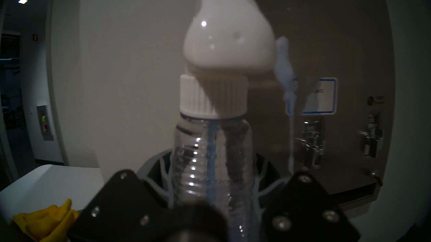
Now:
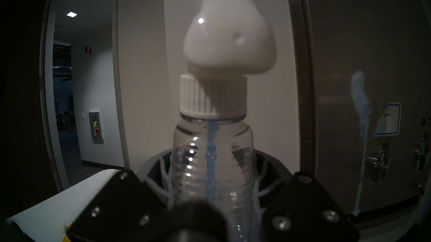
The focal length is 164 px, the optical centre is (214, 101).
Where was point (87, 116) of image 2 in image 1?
[35, 111]
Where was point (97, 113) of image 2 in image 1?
[45, 107]
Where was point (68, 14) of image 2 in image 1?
[20, 1]
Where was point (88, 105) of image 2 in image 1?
[35, 98]
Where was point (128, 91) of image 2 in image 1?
[59, 77]
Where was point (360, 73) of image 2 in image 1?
[284, 44]
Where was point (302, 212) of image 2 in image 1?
on the gripper
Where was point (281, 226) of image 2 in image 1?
on the gripper
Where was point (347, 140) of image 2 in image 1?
[270, 119]
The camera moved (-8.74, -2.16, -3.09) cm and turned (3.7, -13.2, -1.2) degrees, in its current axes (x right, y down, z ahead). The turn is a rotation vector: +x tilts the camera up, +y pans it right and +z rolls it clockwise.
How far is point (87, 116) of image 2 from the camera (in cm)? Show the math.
Match in image 1: (35, 111)
Lens distortion: too large to triangulate
Depth ≈ 304.0 cm
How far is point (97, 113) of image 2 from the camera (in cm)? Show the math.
Match in image 1: (45, 107)
Lens distortion: too large to triangulate
Depth ≈ 294.0 cm
